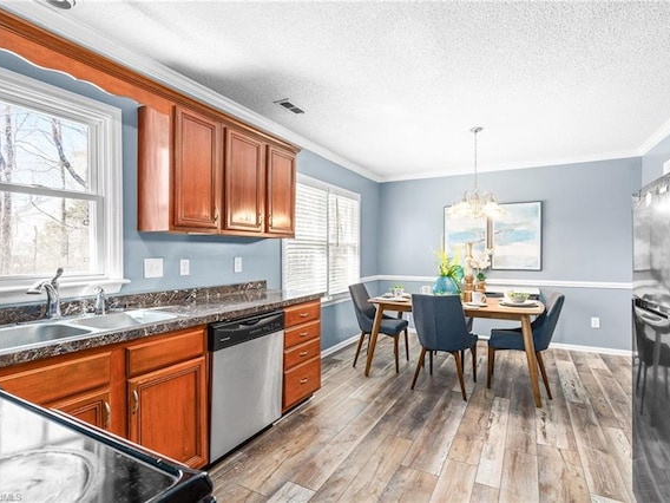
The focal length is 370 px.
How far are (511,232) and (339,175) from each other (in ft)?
8.02

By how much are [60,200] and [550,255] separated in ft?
16.7

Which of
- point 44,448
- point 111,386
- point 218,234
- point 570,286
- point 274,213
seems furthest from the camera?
point 570,286

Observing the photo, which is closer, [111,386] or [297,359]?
[111,386]

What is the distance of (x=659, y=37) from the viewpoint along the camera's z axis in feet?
6.64

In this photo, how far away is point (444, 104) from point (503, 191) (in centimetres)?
245

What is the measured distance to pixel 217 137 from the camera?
254cm

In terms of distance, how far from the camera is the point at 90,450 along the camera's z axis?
619 millimetres

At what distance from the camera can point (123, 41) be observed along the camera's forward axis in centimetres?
220

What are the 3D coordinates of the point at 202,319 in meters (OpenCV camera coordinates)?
(-0.73, 0.38, 2.06)

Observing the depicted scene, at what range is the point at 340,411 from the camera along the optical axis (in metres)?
2.90

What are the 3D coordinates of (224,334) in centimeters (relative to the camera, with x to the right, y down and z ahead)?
(-64, 49, 217)

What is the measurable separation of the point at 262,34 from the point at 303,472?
8.25ft

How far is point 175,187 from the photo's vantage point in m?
2.29

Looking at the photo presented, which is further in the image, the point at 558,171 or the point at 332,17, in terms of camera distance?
the point at 558,171

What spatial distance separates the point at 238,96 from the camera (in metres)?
2.97

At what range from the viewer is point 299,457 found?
226 centimetres

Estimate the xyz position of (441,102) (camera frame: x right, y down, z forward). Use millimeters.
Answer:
(882, -1227, 2973)

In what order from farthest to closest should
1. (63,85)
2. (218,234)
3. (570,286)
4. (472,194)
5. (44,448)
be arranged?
(570,286) → (472,194) → (218,234) → (63,85) → (44,448)

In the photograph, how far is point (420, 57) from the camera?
229cm

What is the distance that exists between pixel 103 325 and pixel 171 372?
1.64 feet

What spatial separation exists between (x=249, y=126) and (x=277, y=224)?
0.81 meters

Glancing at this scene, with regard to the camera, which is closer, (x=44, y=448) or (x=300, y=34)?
(x=44, y=448)
